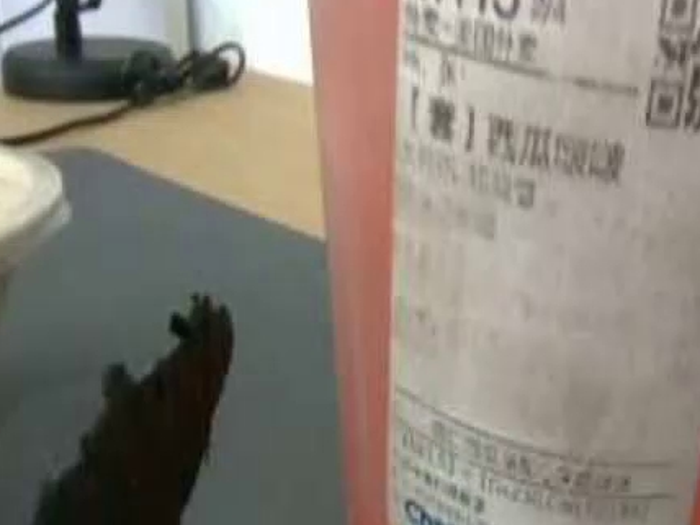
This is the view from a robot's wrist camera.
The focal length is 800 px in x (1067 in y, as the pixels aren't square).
camera distance: the spot at [303, 409] less than the spot at [605, 300]? Return JSON. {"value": false}
The spot at [255, 80] and the spot at [542, 10]: which of them is farther from the lens? Return JSON. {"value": "spot at [255, 80]"}
Can you tell how far the spot at [54, 92] is from the camera, in millimeters? Return JSON. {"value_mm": 734}
Would the spot at [457, 72] be more than 100 mm from the camera in this shot? Return JSON. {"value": false}
In this picture, how far from the camera is the spot at [33, 327], in millimeters? Return JSON. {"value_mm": 367}
